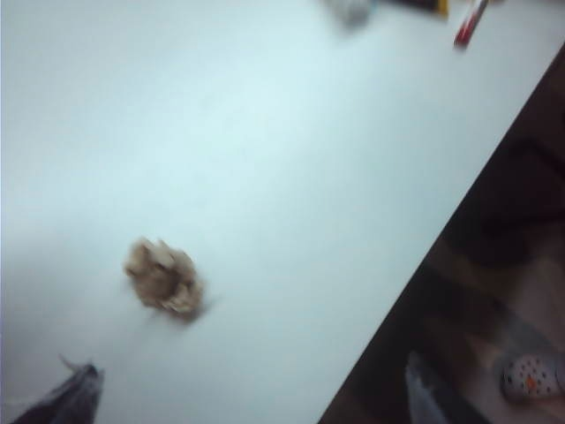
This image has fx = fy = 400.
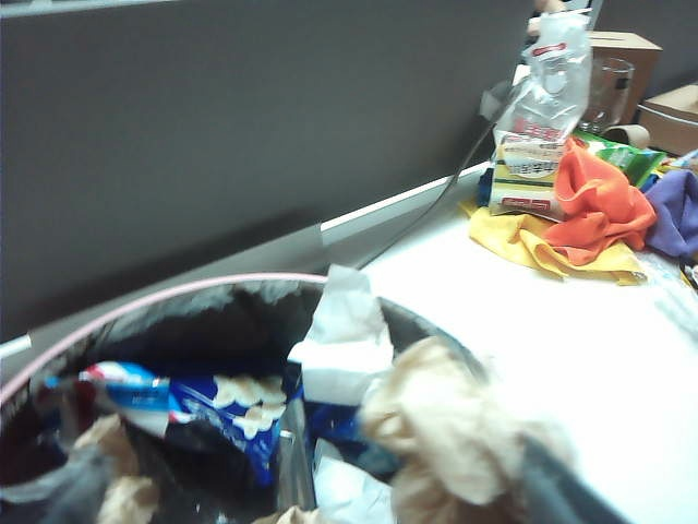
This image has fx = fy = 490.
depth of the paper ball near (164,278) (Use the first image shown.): About 29.2 centimetres.
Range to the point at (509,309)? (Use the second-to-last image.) About 125.3 centimetres.
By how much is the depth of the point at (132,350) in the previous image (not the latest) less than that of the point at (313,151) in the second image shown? 37.0 centimetres.
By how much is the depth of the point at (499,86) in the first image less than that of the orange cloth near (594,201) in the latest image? 20.7 centimetres.
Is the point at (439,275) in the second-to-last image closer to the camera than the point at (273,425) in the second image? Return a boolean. False
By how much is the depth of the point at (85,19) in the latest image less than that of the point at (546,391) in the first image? 65.6 centimetres.
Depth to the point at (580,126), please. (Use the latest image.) About 82.7 centimetres.
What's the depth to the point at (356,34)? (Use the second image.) About 60.0 centimetres.
